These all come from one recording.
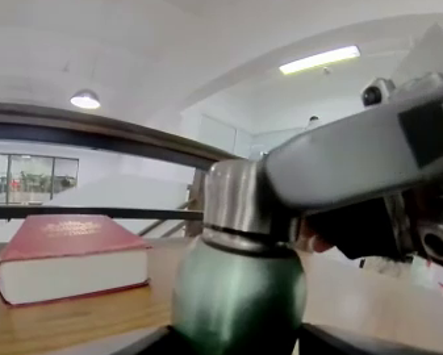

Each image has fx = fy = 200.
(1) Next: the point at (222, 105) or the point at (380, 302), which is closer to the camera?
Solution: the point at (380, 302)
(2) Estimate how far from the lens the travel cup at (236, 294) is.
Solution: roughly 0.08 meters
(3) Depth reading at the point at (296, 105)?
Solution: roughly 3.59 meters
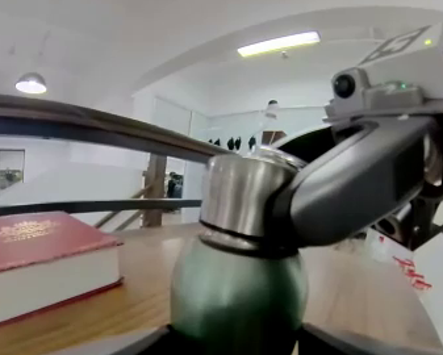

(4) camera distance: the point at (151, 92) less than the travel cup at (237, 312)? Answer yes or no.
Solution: no
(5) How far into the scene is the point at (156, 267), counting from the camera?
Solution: roughly 0.26 meters
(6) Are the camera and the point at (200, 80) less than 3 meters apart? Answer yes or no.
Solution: no
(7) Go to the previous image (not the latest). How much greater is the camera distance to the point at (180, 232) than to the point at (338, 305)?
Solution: roughly 2.05 meters
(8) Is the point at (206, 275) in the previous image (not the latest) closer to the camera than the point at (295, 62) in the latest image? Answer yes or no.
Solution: yes
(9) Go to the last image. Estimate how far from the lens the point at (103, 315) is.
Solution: roughly 0.14 meters
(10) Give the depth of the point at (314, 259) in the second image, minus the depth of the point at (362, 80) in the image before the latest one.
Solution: -2.34 meters
